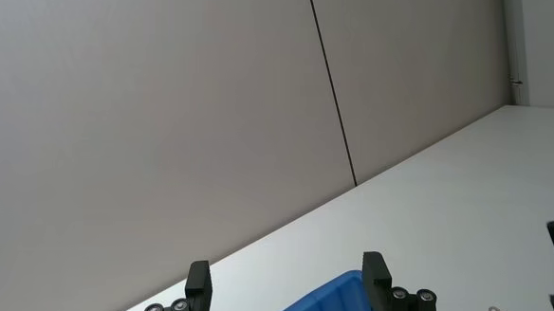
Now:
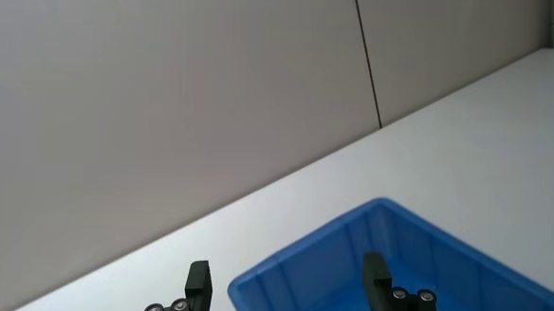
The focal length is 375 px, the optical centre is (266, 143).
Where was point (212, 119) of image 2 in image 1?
[182, 182]
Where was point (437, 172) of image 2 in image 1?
[412, 233]
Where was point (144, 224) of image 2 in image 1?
[106, 295]
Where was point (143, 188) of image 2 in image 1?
[106, 256]
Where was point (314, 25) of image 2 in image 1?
[285, 86]
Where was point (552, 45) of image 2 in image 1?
[514, 102]
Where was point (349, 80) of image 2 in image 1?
[321, 138]
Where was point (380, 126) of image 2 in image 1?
[355, 184]
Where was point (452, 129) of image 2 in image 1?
[425, 187]
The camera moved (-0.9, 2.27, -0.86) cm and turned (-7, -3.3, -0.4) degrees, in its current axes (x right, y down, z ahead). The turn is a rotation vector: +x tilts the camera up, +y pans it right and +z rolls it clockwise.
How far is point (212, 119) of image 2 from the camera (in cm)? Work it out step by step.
Same point in image 1: (182, 182)
Lens distortion: small
Corrected for the turn = (182, 182) rotated by (7, 3.3, 0.4) degrees = (205, 135)
Shift in y = 135 - 119 = 16 px
Pixels from centre = 135 - 143 = -8 px
Depth = (focal length * move down - pixels from centre * move ahead) / shift = (375 * 2.27 - (-8) * (-0.86)) / 16 = (851.25 - 6.88) / 16 = 844.37 / 16 = 52.8 cm
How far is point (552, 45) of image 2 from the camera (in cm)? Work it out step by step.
Same point in image 1: (514, 102)
Lens distortion: small
Corrected for the turn = (514, 102) rotated by (7, 3.3, 0.4) degrees = (553, 54)
Shift in y = 54 - 45 = 9 px, too small to triangulate
Estimated depth: about 73.4 cm
